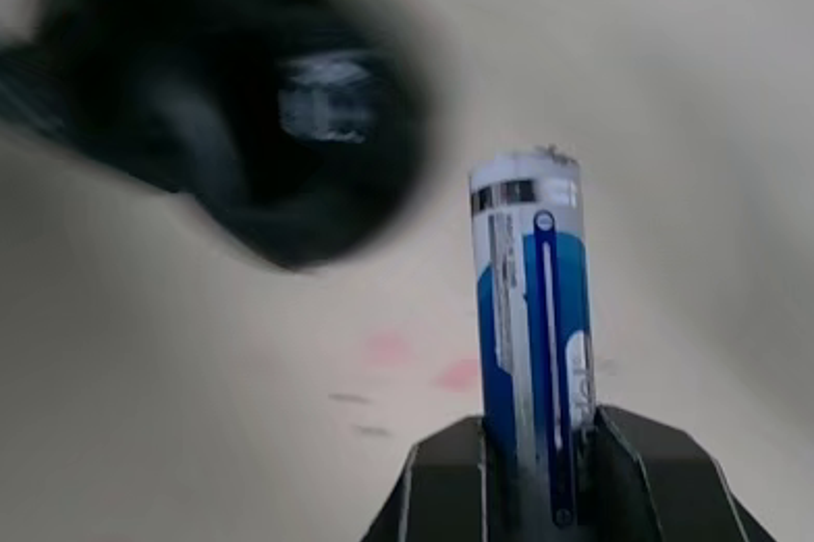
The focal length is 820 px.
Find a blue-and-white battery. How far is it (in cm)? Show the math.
Location: (536, 366)
Endpoints: (482, 361), (590, 354)
Size in the image = sqrt((590 - 482)^2 + (361 - 354)^2) = 108 px
Physical size ≈ 1.2 cm
Distance from the camera = focal length * physical size / size in the image = 820 * 1.2 / 108 = 9.1 cm
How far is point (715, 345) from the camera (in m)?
0.189
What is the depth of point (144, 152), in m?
0.179
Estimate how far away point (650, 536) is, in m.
0.072
